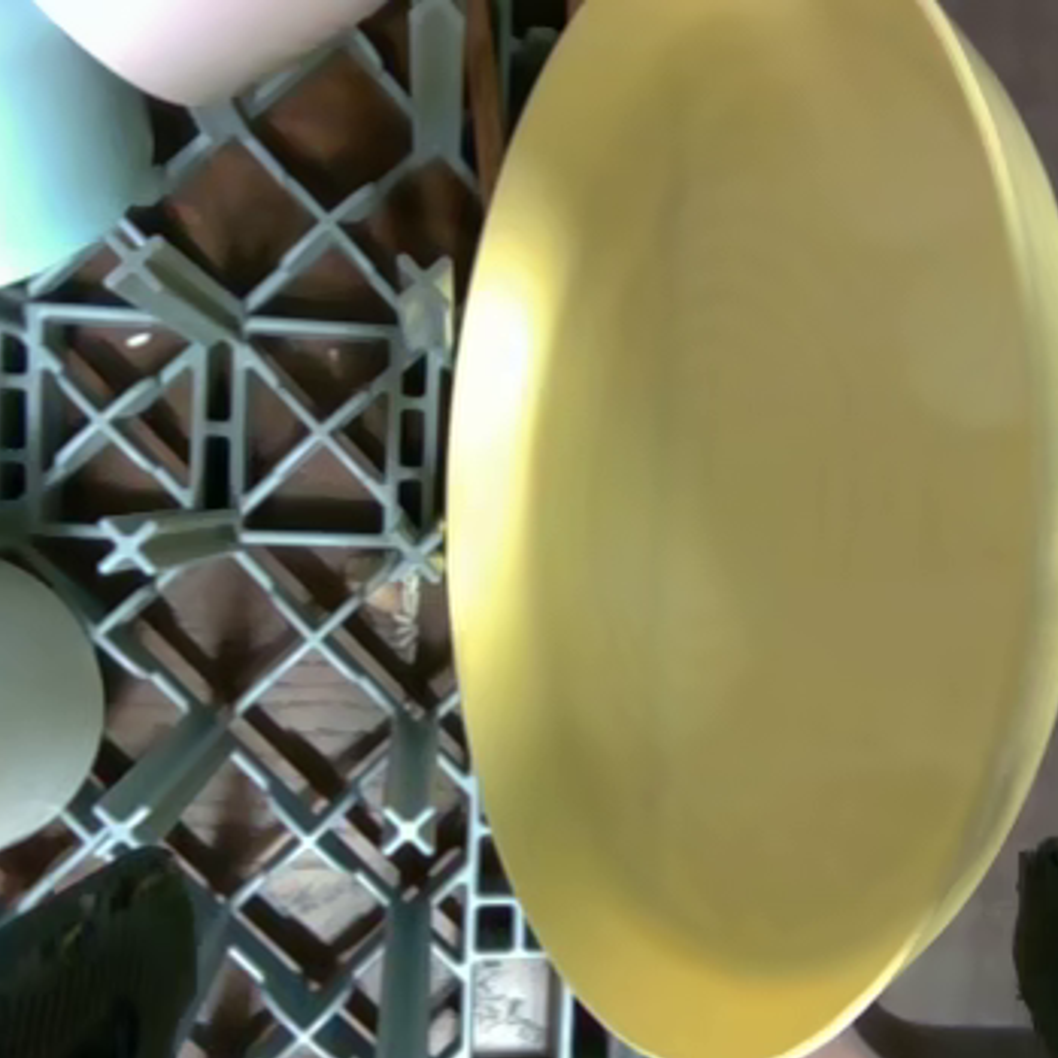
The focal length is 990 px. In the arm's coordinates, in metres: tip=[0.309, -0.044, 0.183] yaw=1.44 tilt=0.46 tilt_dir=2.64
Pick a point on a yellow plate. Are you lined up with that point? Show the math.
Yellow plate: pixel (774, 504)
Spot straight below the gripper: (487, 671)
Gap right in the picture: about 0.044 m
Gap up in the picture: about 0.039 m
Picture right, in the arm's axes = (cos(yaw), sin(yaw)) = (cos(1.44), sin(1.44)) = (0.130, 0.991)
Picture up, in the arm's axes = (-sin(yaw), cos(yaw)) = (-0.991, 0.130)
Move = gap right * picture right + gap up * picture up = 0.044 * (0.130, 0.991) + 0.039 * (-0.991, 0.130) = (-0.033, 0.049) m
Goal = tip + move = (0.309, -0.044) + (-0.033, 0.049) = (0.276, 0.005) m
Distance to move = sqrt((-0.033)^2 + 0.049^2) = 0.059 m
Lined up (within 0.02 m)? 0.059 >= 0.02, so no
